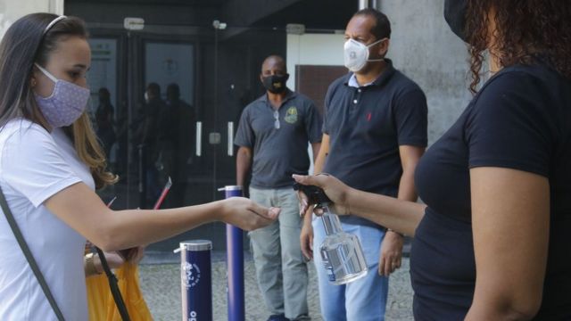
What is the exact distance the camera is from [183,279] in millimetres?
3963

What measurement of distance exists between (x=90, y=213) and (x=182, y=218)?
0.88 feet

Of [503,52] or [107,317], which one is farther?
[107,317]

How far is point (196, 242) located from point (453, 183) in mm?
2284

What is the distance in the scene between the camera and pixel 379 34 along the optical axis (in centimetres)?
447

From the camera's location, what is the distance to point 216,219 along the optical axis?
238cm

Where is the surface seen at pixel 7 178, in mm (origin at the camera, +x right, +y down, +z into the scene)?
(-776, 51, 2186)

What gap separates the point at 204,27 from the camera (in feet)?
28.5

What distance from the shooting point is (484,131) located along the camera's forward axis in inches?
65.3

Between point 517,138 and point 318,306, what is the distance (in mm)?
5418

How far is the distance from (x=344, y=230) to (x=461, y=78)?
16.2ft

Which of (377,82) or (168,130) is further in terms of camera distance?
(168,130)

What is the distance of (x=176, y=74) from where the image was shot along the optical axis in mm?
8828

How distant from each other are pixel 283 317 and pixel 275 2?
3897 mm

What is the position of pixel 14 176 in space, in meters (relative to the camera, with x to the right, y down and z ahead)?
(-0.75, 0.04, 2.17)

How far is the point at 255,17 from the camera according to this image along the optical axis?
344 inches

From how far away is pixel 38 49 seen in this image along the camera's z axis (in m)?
2.35

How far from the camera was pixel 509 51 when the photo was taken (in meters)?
1.74

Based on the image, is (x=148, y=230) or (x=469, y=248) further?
(x=148, y=230)

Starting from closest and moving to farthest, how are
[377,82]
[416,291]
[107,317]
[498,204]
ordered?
1. [498,204]
2. [416,291]
3. [107,317]
4. [377,82]

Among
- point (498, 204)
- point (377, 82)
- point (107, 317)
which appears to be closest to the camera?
point (498, 204)

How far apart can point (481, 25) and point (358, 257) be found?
1959mm

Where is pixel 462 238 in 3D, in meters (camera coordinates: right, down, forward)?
(0.42, 0.18, 1.85)
